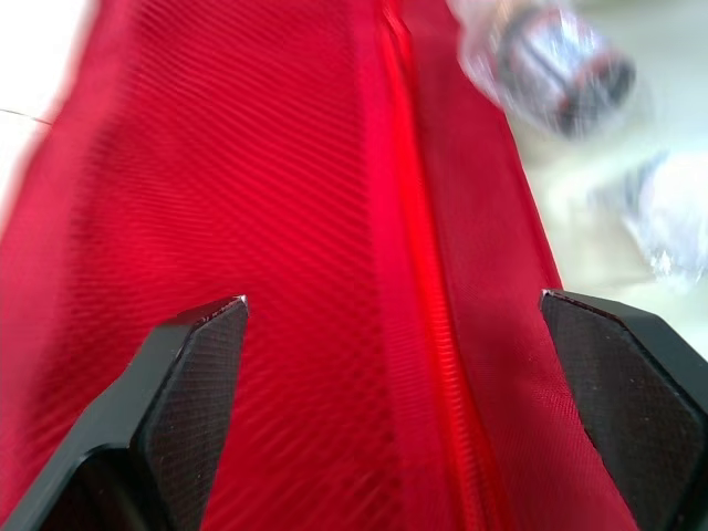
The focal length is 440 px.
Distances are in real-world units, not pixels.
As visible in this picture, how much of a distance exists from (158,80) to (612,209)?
164 mm

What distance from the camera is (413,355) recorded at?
0.11m

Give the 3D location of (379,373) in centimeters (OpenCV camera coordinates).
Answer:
(0.6, 2.7, 11.0)

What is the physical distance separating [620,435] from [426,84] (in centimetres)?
12.0

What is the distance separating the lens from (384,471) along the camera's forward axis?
0.10m

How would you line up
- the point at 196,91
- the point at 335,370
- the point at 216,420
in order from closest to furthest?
the point at 216,420 < the point at 335,370 < the point at 196,91

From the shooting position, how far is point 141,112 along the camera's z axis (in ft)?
0.52

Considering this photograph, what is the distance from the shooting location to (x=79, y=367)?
117 millimetres

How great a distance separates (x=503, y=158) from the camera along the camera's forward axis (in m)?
0.14

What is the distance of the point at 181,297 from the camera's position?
128 millimetres

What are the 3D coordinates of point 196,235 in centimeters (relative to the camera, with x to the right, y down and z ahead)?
(-5.1, -1.0, 13.9)

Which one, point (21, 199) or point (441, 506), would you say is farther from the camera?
point (21, 199)

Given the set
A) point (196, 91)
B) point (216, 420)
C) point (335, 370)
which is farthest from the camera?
point (196, 91)

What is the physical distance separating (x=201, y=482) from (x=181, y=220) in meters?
0.09

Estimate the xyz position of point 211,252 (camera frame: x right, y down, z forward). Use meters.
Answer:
(-0.045, -0.004, 0.135)

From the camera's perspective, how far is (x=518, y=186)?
0.438ft

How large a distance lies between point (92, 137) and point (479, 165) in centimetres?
13.7

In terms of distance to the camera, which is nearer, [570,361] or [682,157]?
[570,361]

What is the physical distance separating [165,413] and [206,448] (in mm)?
17

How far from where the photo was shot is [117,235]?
0.14 m

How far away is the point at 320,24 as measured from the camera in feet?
0.54

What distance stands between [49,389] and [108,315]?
0.078ft

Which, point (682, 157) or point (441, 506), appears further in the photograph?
point (682, 157)
